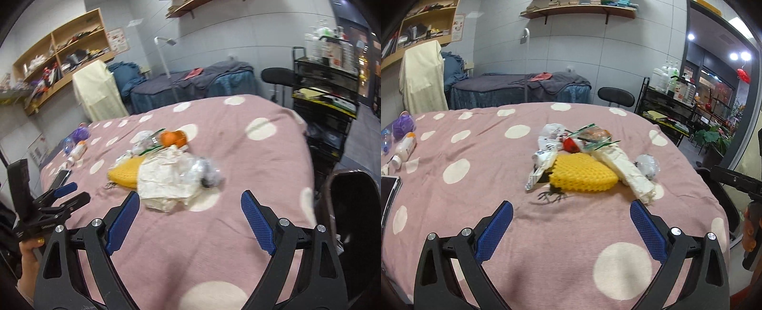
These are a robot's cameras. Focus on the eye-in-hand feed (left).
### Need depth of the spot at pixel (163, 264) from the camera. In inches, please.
5.2 inches.

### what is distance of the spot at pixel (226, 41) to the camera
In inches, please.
42.7 inches.

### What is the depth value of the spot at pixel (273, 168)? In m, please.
0.206 meters.

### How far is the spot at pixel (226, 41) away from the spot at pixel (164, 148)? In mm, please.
1392 millimeters.

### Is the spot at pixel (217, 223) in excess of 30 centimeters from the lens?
No.

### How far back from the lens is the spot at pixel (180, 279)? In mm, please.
112 millimeters.

